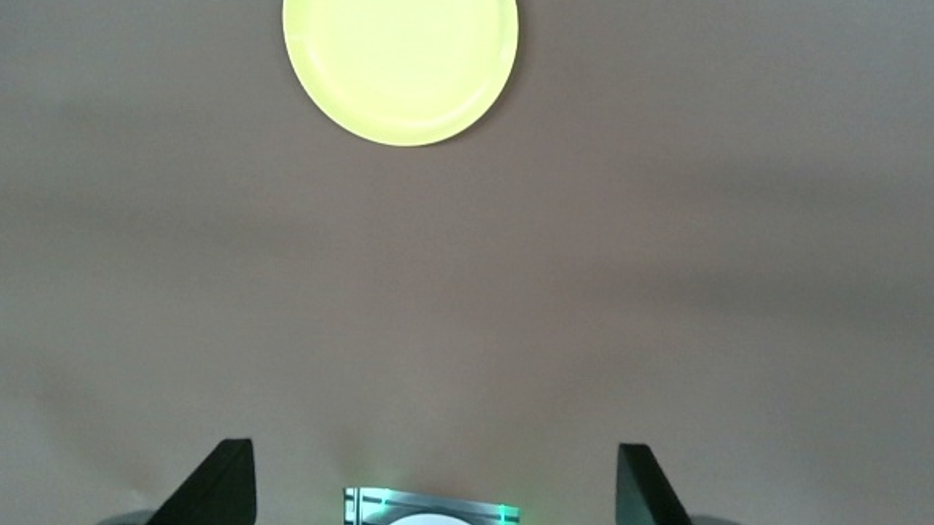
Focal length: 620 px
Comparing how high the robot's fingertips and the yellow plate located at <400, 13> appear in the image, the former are lower.
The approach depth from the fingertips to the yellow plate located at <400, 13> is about 34.8cm.
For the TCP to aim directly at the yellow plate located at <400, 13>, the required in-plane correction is 5.1cm left and 19.6cm up.
